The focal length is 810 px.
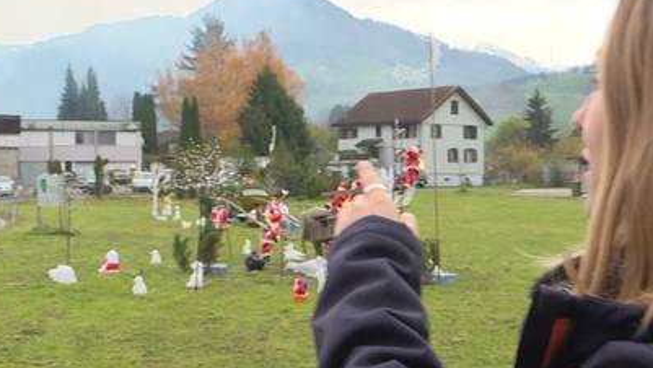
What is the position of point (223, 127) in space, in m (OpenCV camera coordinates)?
(-6.42, -3.51, 51.89)

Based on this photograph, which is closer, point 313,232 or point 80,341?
point 80,341

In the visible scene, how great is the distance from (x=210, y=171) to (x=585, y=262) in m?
17.3

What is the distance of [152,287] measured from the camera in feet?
34.4

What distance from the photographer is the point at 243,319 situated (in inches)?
326

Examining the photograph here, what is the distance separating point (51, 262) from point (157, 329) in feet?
18.7

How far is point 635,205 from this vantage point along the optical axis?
97 centimetres

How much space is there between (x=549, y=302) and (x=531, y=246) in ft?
50.1

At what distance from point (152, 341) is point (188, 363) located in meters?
1.00

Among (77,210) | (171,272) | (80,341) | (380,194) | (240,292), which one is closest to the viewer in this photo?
(380,194)

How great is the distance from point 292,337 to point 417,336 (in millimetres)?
6513

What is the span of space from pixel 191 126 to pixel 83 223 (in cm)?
1908

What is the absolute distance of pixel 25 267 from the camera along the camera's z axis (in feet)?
40.6

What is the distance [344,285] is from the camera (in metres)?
1.11

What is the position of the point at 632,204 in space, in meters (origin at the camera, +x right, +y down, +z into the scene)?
(0.38, 0.02, 0.98)

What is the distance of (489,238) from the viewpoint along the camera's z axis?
1698 cm

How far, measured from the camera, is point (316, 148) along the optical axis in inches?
1637

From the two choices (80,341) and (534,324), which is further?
(80,341)

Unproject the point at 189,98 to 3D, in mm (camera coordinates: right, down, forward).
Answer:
(-6769, -4231, 41158)

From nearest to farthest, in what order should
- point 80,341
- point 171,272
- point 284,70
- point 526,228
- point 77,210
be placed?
point 80,341 < point 171,272 < point 526,228 < point 77,210 < point 284,70

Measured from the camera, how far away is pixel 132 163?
193 ft

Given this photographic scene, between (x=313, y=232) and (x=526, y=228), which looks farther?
(x=526, y=228)

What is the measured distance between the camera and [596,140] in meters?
1.09
